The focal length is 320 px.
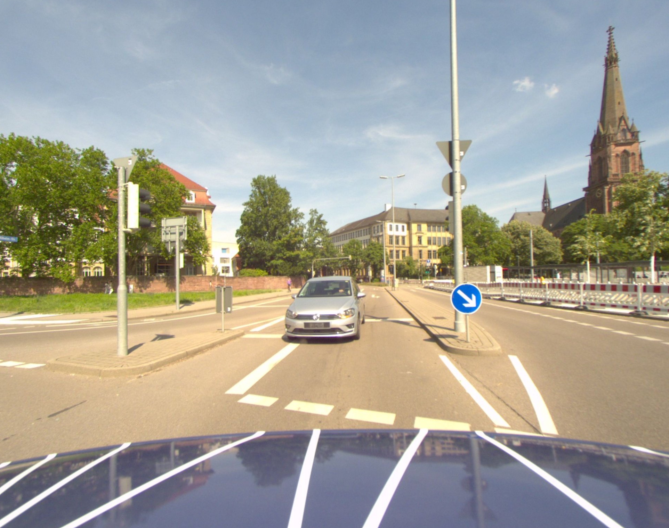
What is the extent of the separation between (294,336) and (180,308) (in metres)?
12.6

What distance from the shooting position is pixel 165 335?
955cm

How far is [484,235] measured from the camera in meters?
81.7

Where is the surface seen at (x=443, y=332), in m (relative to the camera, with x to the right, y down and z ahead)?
(2.63, 1.70, 7.89)

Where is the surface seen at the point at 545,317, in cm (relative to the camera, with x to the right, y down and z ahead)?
(748, 192, 1173)

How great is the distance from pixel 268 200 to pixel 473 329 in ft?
191

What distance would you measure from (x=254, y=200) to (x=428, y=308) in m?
50.7

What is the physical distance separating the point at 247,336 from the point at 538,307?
1382cm

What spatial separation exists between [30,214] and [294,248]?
36.3 m

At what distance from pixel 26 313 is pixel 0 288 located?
31.8 m

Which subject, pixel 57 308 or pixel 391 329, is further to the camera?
pixel 57 308

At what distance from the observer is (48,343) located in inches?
331

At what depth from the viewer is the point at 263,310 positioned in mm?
17632

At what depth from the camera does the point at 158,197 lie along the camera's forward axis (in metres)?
38.7

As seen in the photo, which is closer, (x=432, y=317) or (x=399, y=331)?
(x=399, y=331)

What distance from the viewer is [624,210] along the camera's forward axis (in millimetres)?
59495

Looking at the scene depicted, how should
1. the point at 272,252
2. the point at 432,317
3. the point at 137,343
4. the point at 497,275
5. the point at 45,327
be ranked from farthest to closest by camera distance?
1. the point at 272,252
2. the point at 497,275
3. the point at 45,327
4. the point at 432,317
5. the point at 137,343

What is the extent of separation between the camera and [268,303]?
22.7 meters

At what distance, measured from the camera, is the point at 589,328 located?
9295 millimetres

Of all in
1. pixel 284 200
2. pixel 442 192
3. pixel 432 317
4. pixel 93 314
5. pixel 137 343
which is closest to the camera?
pixel 442 192

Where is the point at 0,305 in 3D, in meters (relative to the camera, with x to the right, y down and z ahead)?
(-18.62, 2.30, 16.53)

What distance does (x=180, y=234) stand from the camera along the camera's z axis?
681 inches

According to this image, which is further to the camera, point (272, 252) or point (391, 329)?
point (272, 252)
